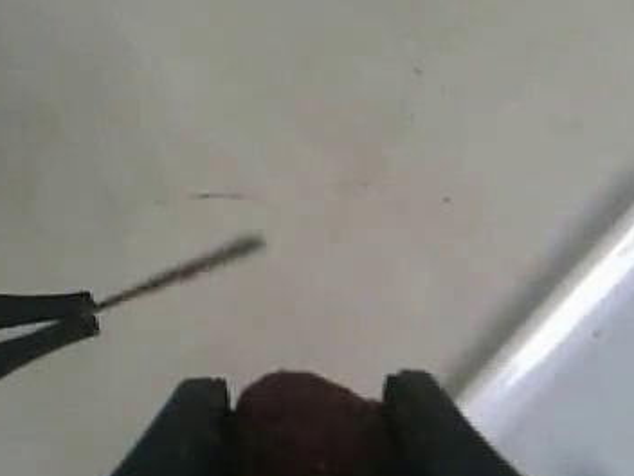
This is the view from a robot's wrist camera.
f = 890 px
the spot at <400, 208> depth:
41.5 centimetres.
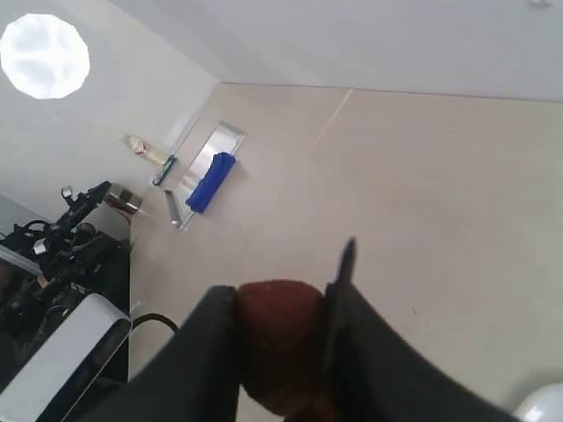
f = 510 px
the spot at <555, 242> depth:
38.8 centimetres.
